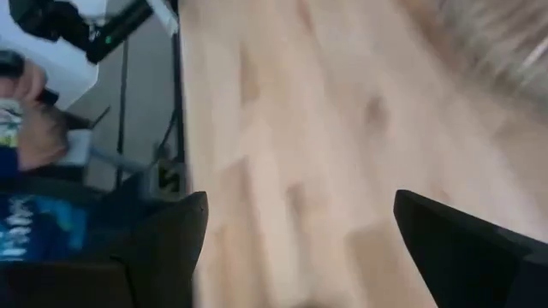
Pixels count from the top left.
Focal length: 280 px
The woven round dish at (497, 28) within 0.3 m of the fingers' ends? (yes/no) yes
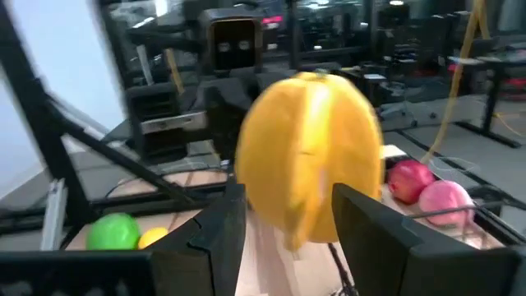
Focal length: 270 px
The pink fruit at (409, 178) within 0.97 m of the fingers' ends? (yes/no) yes
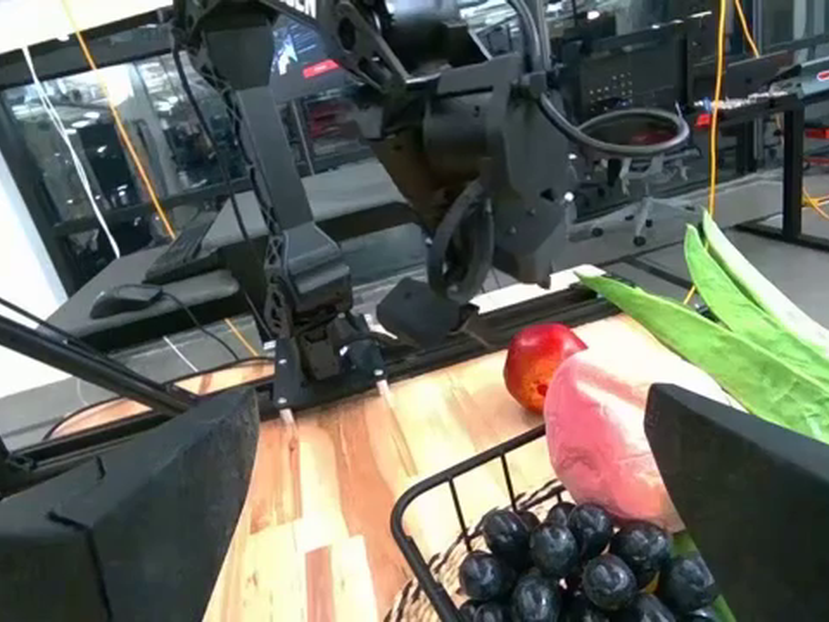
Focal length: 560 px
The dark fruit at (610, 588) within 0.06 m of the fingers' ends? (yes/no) no
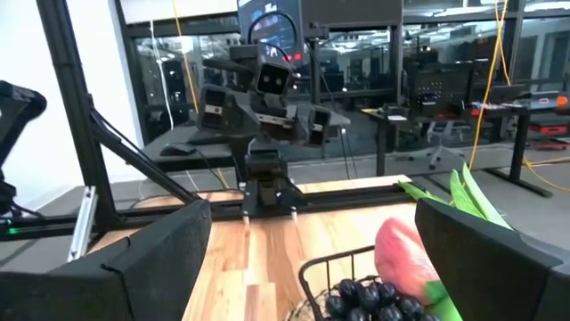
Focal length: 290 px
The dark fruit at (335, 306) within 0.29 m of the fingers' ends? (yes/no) yes
